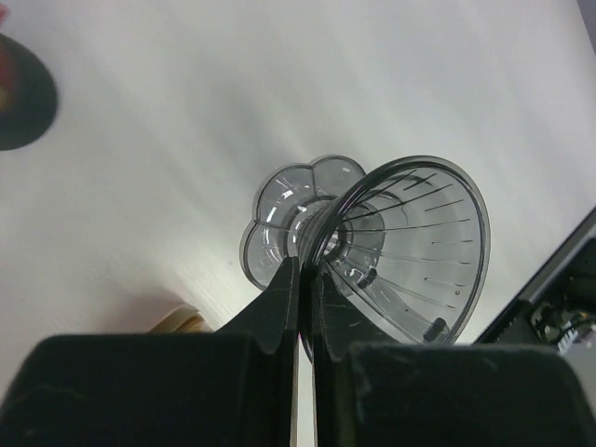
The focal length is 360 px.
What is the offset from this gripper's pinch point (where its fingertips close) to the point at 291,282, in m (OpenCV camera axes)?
(-0.004, -0.001, -0.035)

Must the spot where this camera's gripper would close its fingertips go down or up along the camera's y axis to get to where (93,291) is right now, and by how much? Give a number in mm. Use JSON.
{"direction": "down", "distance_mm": 42}

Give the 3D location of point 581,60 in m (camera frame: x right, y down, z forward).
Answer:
(0.436, -0.255, 0.563)

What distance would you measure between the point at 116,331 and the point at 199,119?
0.215 meters

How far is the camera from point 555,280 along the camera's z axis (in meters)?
0.565

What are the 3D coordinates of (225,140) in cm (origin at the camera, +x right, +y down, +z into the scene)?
(-7.7, -8.4, 36.4)

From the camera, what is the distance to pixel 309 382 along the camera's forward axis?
0.418 meters

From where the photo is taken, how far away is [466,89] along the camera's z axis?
47.8 cm

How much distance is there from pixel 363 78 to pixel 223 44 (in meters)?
0.162

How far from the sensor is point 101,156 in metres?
0.323

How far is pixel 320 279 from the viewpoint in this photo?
0.118 m

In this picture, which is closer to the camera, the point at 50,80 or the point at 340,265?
the point at 340,265

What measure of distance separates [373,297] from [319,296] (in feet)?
0.347

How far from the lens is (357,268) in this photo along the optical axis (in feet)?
0.660

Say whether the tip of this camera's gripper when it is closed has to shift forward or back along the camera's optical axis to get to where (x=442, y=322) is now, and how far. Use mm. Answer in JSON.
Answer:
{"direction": "forward", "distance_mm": 37}

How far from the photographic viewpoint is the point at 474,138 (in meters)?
0.490

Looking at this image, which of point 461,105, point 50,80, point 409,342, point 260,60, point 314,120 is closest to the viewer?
point 409,342

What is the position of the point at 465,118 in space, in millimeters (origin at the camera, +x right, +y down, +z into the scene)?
(216, -140, 481)

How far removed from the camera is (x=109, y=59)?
320mm

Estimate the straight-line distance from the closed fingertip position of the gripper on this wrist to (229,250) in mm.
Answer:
237

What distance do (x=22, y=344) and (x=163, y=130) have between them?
0.223m

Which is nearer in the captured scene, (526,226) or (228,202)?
(228,202)

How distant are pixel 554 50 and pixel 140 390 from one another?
0.697m

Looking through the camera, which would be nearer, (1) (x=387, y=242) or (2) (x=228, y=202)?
(1) (x=387, y=242)

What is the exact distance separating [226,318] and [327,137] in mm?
224

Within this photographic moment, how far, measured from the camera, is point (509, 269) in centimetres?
53.6

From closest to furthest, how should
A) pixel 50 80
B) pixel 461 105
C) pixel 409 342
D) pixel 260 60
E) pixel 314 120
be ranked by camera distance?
1. pixel 409 342
2. pixel 50 80
3. pixel 260 60
4. pixel 314 120
5. pixel 461 105
